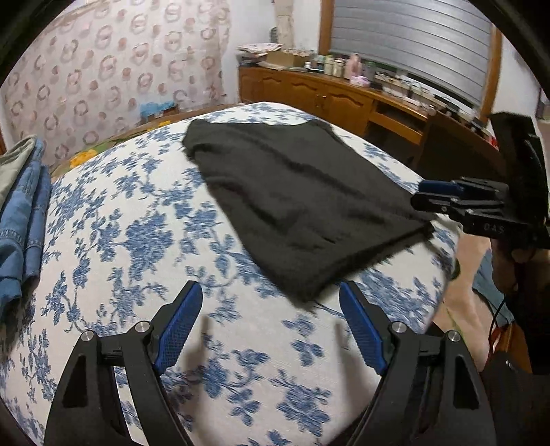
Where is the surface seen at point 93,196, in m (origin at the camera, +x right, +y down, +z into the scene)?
(-0.228, -0.045, 0.202)

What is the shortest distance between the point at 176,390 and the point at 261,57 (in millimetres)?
2157

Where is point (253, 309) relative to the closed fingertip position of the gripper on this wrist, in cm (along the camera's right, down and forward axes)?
(-1.0, 1.7, 0.3)

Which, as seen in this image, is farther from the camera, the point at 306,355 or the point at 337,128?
the point at 337,128

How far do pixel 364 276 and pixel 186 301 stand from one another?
129 millimetres

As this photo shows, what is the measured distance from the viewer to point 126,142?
0.298 meters

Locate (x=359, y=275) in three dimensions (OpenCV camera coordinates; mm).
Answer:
(70, 35, 154)

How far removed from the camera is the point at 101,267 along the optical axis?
0.141m

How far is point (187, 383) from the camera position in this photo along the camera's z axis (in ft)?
0.314

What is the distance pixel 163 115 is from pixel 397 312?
192.7 cm

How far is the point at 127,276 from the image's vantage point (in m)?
0.139

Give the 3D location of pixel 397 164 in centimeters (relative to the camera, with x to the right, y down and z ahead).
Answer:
(20.0, -10.5, 28.0)

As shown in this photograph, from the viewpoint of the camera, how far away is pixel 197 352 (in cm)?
11.0

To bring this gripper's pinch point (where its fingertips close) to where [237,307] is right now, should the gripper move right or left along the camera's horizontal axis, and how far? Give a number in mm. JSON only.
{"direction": "left", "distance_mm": 21}

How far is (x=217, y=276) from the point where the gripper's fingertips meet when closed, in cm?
4.2

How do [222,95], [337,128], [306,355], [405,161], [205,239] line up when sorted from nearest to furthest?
[306,355] → [205,239] → [337,128] → [405,161] → [222,95]

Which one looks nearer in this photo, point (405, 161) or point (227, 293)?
point (227, 293)

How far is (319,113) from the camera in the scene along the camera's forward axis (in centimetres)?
133.8

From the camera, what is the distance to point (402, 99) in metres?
1.038

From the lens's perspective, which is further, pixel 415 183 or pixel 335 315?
pixel 415 183

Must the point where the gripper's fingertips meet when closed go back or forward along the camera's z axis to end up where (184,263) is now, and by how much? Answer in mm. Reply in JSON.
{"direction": "forward", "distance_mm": 22}

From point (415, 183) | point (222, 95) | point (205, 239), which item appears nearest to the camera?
point (205, 239)

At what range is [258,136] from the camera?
268mm

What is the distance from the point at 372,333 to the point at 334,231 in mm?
114

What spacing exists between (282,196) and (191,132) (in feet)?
0.572

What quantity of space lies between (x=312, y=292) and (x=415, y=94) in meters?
1.610

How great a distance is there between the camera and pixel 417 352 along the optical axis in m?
0.052
